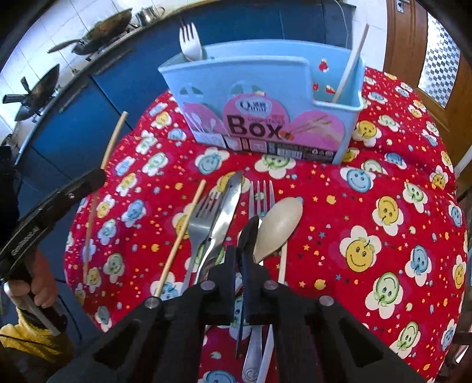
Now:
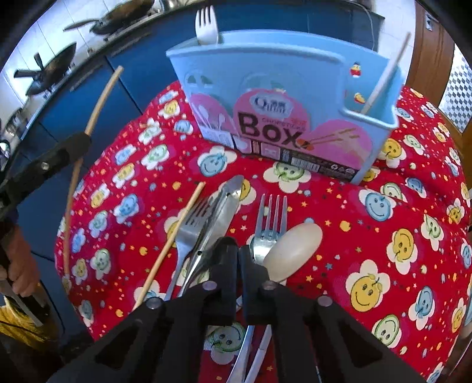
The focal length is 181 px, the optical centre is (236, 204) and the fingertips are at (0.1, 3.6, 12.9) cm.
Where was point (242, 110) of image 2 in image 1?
[230, 113]
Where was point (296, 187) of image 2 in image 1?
[284, 173]
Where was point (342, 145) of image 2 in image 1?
[318, 132]
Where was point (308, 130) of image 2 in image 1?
[287, 123]
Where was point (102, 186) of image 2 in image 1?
[107, 197]
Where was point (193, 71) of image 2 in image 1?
[185, 84]
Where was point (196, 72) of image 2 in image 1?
[187, 85]
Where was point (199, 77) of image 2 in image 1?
[190, 88]
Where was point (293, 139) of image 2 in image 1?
[276, 132]
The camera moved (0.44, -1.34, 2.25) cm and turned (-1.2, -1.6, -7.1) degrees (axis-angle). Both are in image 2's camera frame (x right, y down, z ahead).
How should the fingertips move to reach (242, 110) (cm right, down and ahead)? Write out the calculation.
In image 1: (230, 113)
Lens distortion: too large to triangulate
Estimated depth ≈ 12.7 cm
Right of the camera ≈ 0.5 cm
Down from the camera ≈ -7.4 cm
From the fingertips = (right, down, depth) - fingertips = (0.5, -7.4, 12.7) - (0.1, 3.6, 12.9) = (0.4, -11.0, -0.2) cm
Is that point where the fingertips would close? no
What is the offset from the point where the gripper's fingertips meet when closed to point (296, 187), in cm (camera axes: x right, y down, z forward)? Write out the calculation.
In image 1: (284, 173)
Lens distortion: small
Without the rotation = (284, 173) rotated by (1.2, 1.6, 7.1) degrees = (293, 175)
Shift in y = 175 - 187 = -12 px
Pixels from centre = 175 - 204 = -29 px
Depth = (focal length · move down - pixels from centre · move ahead) / shift = (181 · (-1.34) - (-29) · 2.25) / (-12) = (-242.54 - (-65.25)) / (-12) = -177.29 / (-12) = 14.8 cm
Right of the camera ≈ 5.1 cm
Down from the camera ≈ -1.5 cm
From the fingertips = (right, down, depth) - fingertips = (5.1, -1.5, 14.8) - (0.1, 3.6, 12.9) = (5.0, -5.1, 1.9) cm
Is that point where the fingertips would close? no
